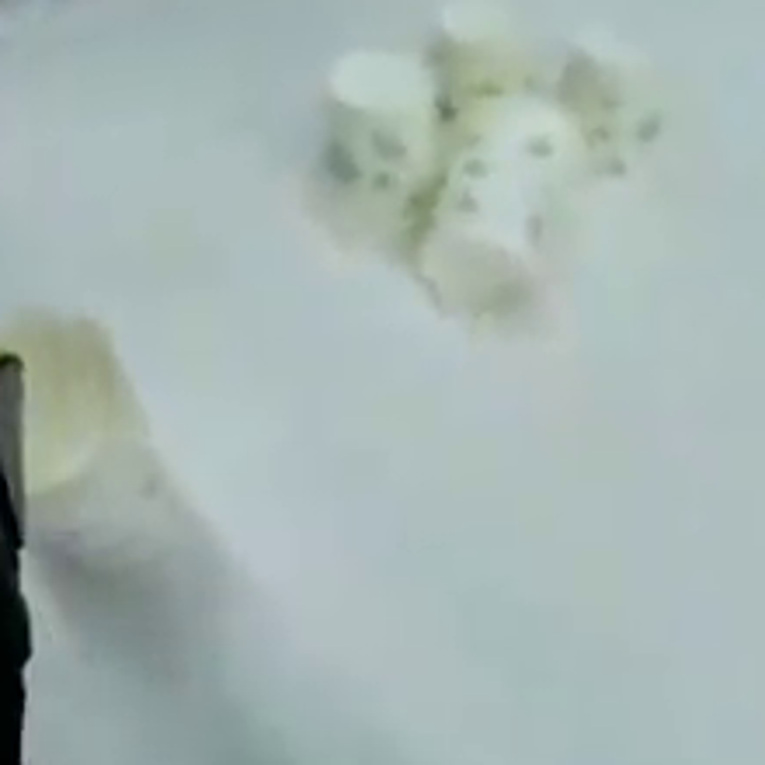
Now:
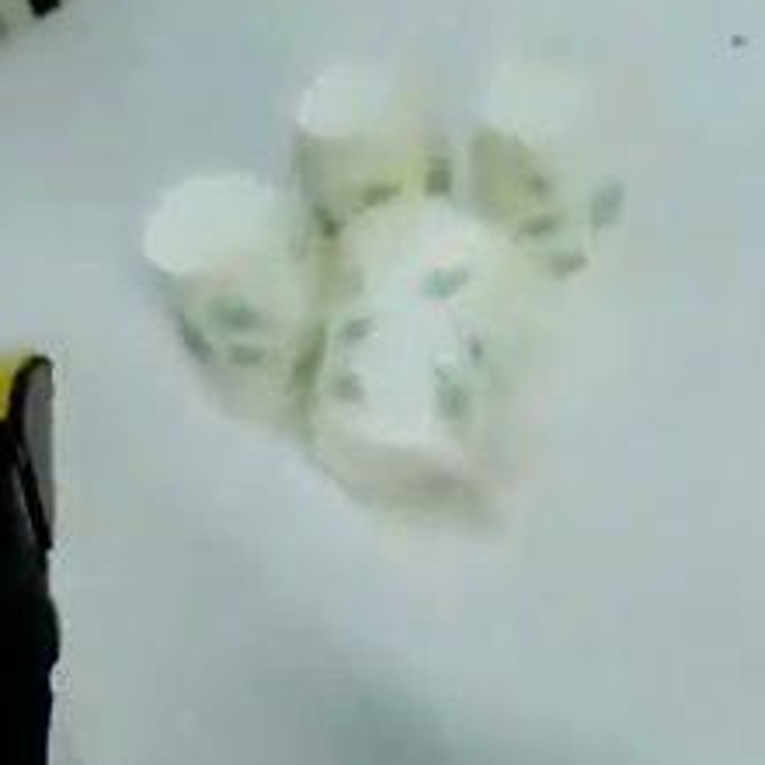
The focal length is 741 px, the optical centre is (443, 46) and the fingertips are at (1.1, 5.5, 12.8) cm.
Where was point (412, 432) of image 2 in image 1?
[510, 239]
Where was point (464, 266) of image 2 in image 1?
[554, 141]
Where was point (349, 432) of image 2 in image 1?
[463, 236]
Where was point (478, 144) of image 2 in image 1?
[569, 67]
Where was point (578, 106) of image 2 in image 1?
[640, 64]
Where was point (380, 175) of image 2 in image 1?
[491, 80]
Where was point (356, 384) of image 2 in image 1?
[474, 203]
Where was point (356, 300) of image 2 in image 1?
[476, 150]
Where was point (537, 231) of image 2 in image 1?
[601, 136]
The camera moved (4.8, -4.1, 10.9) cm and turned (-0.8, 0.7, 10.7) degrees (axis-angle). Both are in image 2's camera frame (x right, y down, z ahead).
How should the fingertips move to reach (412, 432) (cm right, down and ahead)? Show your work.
Same point in image 1: (510, 239)
Lens distortion: too large to triangulate
Estimated depth ≈ 19.4 cm
Right of the camera ≈ -0.9 cm
Down from the camera ≈ 11.2 cm
Offset = (right, down, depth) − fingertips = (-0.9, 11.2, 19.4) − (1.1, 5.5, 12.8) = (-2.0, 5.7, 6.6) cm
If I closed now, would that point be between the fingertips? no
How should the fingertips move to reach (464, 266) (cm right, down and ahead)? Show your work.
Same point in image 1: (554, 141)
Lens distortion: small
With the camera's turn undone = (554, 141) rotated by (0.8, -0.7, -10.7) degrees = (559, 109)
Disparity in y = 109 − 266 = -157 px
Pixels from centre = 109 − 46 = 63 px
Depth = (focal length × move down − pixels from centre × move ahead) / disparity = (741 × (-4.1) − 63 × 10.9) / (-157) = (-3038.1 − 686.7) / (-157) = -3724.8 / (-157) = 23.7 cm
Right of the camera ≈ 0.7 cm
Down from the camera ≈ 7.3 cm
Offset = (right, down, depth) − fingertips = (0.7, 7.3, 23.7) − (1.1, 5.5, 12.8) = (-0.4, 1.8, 10.9) cm
If I closed now, would that point be between the fingertips? no
